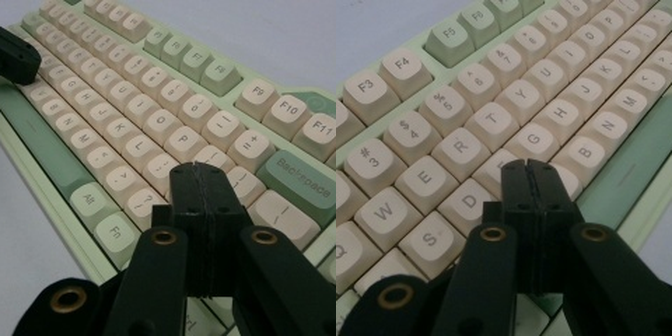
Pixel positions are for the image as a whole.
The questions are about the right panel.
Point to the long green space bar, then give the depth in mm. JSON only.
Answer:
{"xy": [646, 150], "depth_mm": 130}

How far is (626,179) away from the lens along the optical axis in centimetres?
12.2

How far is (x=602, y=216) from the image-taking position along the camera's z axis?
11.4 centimetres

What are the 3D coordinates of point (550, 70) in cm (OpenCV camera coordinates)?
(2.2, -4.6, 14.4)

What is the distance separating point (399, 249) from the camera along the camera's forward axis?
0.337 ft

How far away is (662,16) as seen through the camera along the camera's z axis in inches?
6.84

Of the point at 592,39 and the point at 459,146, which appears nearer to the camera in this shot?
the point at 459,146

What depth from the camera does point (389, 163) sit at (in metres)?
0.112

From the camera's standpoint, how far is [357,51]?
18.5cm

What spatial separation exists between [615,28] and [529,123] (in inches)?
3.23

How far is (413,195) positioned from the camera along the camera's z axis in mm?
109

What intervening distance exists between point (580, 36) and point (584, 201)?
0.091 metres

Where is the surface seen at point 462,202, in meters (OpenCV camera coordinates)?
(-0.015, 0.012, 0.110)

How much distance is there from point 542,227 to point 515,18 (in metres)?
0.130

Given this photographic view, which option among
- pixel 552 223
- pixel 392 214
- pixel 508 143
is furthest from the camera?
pixel 508 143

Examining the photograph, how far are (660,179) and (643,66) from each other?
64 mm

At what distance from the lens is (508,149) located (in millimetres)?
124

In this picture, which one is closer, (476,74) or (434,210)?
(434,210)
